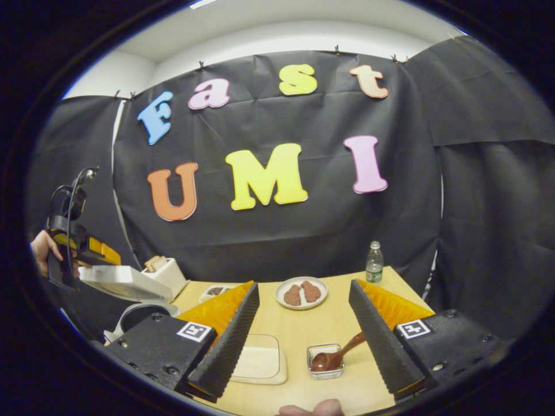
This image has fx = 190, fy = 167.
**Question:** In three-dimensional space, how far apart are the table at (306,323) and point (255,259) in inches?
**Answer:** My estimate is 17.4 inches.

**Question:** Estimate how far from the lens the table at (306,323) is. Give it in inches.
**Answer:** I'd estimate 18.4 inches.

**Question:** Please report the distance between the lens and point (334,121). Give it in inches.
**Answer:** About 30.5 inches.

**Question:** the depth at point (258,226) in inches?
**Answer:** I'd estimate 33.0 inches.

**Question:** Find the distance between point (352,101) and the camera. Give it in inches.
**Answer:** 29.4 inches, roughly.

